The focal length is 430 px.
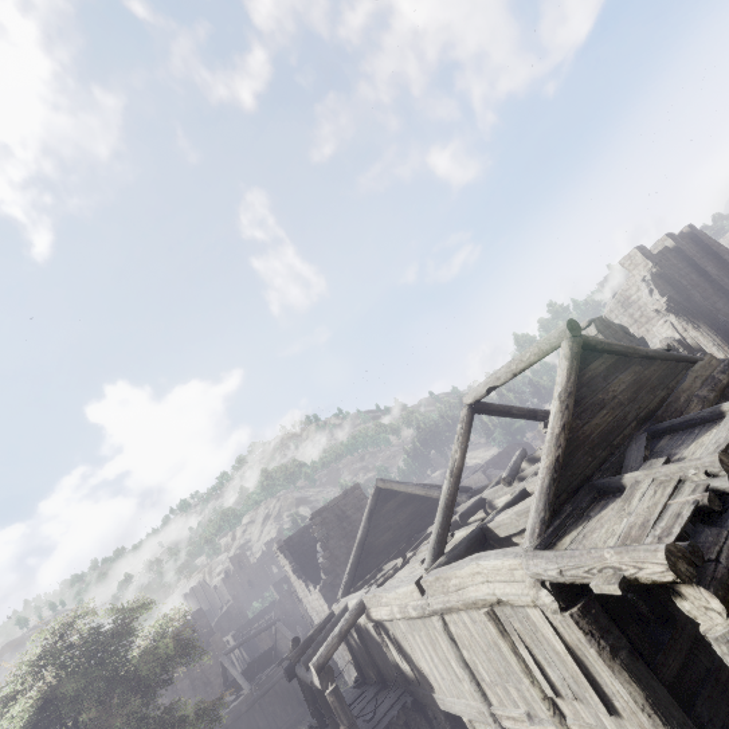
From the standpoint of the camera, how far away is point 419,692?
1302 centimetres

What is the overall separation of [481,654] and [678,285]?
81.8 feet

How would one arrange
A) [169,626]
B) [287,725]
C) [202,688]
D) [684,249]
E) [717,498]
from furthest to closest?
1. [202,688]
2. [287,725]
3. [684,249]
4. [169,626]
5. [717,498]

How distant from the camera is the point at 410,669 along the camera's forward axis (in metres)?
13.0

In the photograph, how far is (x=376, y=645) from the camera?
14.9 metres

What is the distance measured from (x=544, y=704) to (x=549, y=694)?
0.35 meters

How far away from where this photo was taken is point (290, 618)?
69339 millimetres

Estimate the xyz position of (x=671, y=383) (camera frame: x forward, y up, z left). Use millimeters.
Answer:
(10557, -472, -7700)

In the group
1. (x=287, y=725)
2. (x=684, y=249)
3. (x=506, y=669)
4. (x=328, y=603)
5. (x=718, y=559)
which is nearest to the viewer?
(x=718, y=559)

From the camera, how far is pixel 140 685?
18.6m

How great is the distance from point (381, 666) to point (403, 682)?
173 centimetres

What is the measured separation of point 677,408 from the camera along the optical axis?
393 inches

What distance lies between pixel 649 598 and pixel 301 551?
28964 millimetres

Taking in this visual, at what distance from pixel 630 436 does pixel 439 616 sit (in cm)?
606

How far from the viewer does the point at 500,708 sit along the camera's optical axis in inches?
370

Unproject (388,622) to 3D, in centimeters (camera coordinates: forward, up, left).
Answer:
(1338, -792, -77)

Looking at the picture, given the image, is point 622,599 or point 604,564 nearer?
point 604,564

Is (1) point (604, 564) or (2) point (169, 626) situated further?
(2) point (169, 626)

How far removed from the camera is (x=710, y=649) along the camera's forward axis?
22.2 feet

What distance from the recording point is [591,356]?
9.95m

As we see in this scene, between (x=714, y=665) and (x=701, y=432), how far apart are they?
12.1ft

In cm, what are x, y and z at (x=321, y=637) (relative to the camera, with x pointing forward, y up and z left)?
(1560, -972, 150)

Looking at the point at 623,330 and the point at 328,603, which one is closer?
the point at 623,330
